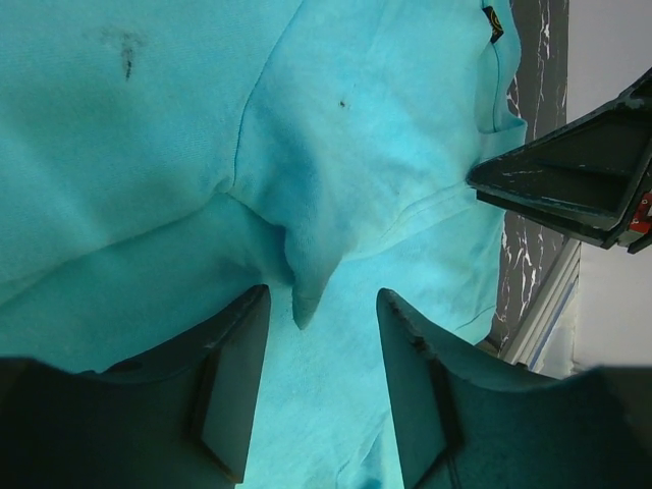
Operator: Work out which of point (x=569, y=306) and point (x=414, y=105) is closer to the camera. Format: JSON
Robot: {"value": "point (x=414, y=105)"}
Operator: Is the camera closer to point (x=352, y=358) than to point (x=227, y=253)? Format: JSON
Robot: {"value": false}
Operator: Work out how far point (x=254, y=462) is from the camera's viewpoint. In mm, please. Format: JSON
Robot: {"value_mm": 164}
